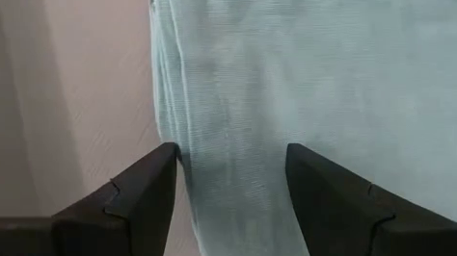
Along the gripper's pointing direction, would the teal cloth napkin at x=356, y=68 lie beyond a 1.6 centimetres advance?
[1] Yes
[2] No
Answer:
1
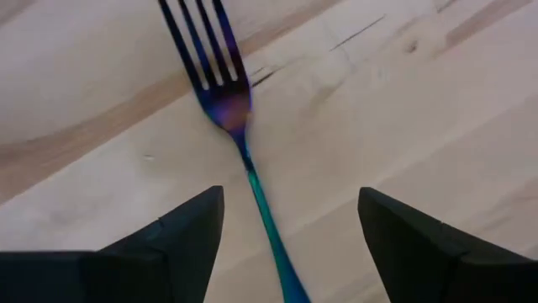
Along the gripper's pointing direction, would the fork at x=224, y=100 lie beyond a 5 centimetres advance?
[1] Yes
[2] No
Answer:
2
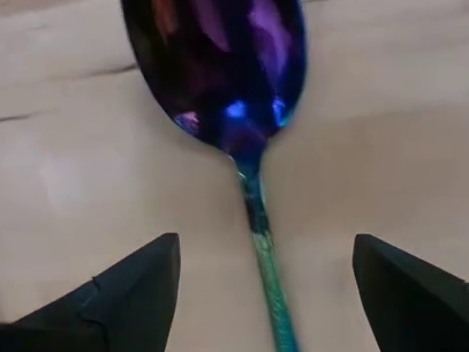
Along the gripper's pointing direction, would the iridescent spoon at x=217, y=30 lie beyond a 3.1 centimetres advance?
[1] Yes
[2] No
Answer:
2
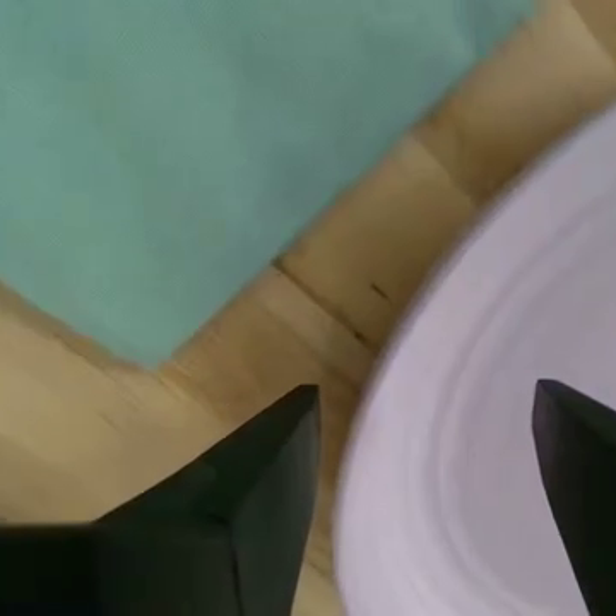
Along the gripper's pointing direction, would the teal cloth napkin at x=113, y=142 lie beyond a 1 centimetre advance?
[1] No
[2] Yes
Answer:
2
